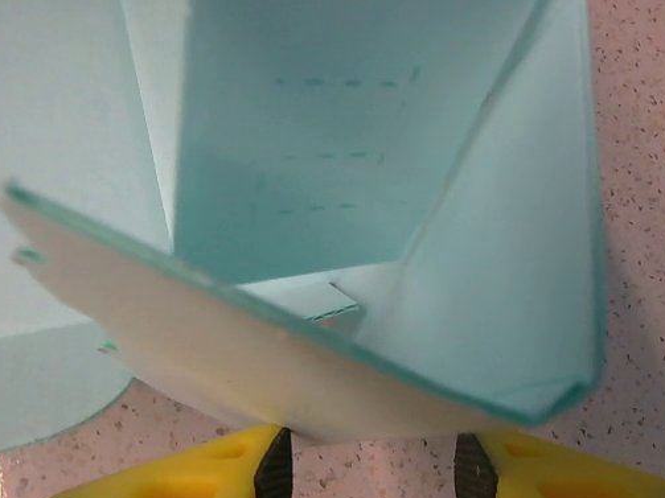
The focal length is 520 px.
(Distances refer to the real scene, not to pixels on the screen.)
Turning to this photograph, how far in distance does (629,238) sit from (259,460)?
0.741 ft

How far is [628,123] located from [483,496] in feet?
0.81

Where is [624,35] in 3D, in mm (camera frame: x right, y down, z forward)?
(159, -117, 271)

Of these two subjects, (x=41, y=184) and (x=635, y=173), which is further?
(x=635, y=173)

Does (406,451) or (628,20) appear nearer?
(406,451)

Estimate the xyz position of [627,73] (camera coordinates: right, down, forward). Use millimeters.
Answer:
(157, -94, 265)

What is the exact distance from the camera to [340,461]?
19.6 centimetres

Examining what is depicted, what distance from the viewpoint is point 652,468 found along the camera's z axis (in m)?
0.21

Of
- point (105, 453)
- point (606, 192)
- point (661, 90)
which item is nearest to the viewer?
point (105, 453)

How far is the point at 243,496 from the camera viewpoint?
0.213ft

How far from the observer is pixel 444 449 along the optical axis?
0.660 ft

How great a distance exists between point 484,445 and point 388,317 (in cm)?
10.4

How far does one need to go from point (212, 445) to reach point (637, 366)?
0.688 feet

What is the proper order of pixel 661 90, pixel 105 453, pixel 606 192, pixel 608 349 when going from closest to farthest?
1. pixel 105 453
2. pixel 608 349
3. pixel 606 192
4. pixel 661 90

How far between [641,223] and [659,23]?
0.408 feet

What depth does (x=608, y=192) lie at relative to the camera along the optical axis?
0.24 metres

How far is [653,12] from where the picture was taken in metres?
0.28

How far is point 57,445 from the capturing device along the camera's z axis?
0.19 m

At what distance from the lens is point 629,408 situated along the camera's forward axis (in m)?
0.21

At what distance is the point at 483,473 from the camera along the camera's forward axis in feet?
0.24

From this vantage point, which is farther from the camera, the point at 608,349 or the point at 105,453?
the point at 608,349

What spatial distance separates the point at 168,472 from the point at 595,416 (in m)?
0.20

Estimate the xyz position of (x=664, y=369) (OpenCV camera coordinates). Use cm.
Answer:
(14.9, 5.4, 22.1)
